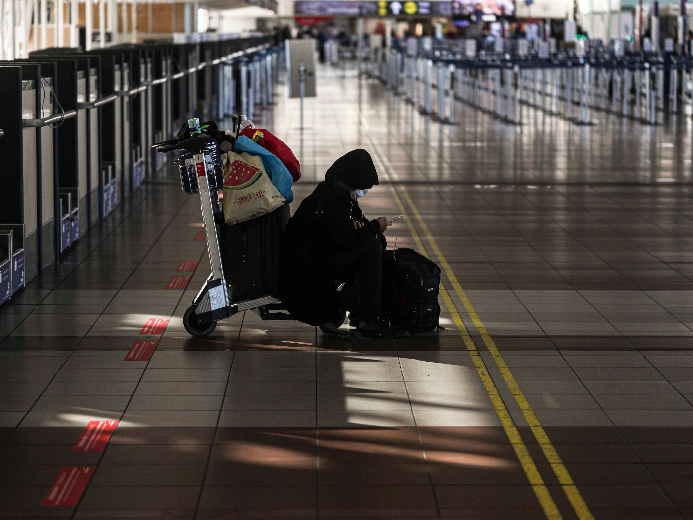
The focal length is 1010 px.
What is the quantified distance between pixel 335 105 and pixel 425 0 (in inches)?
1285

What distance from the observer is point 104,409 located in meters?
4.95

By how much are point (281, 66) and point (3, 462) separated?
47260 millimetres

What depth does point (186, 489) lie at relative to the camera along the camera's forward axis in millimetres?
4031

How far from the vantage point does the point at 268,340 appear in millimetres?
6278

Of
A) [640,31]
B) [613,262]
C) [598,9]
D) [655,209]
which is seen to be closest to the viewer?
[613,262]

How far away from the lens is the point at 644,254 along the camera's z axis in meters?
9.07

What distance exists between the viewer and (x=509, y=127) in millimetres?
21730

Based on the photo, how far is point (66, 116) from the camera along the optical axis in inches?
323

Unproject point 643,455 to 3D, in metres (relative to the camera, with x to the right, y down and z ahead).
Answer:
(1.31, 0.86, 4.44)

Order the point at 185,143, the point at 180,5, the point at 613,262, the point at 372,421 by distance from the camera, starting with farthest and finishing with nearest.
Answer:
the point at 180,5 → the point at 613,262 → the point at 185,143 → the point at 372,421

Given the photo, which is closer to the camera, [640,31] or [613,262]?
[613,262]

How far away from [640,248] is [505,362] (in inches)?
155

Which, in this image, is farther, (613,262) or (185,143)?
(613,262)

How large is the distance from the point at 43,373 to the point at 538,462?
275 cm

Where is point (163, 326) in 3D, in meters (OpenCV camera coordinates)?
(-1.20, 0.44, 6.57)

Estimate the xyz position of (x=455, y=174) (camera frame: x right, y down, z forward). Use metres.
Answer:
(1.57, -1.23, 14.44)

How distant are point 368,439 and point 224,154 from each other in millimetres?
2352

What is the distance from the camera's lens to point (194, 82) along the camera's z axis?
1903cm

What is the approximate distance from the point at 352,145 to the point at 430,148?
4.56 feet

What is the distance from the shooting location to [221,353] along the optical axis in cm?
598

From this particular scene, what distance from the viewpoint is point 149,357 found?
5.85m

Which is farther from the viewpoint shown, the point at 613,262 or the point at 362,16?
the point at 362,16
